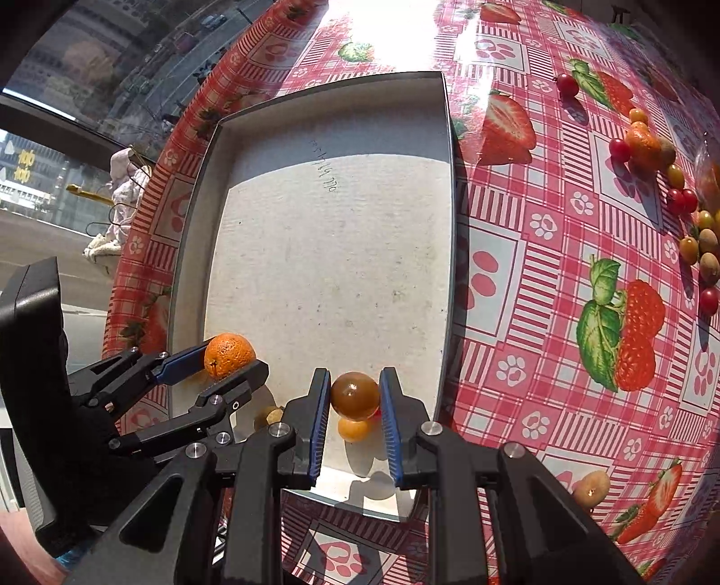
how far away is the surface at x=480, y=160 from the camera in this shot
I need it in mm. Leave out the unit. 159
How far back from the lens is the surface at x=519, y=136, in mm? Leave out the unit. 150
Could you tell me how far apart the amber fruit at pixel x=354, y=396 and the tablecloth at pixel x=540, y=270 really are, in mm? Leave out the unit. 134
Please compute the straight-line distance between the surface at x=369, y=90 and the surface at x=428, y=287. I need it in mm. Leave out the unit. 157
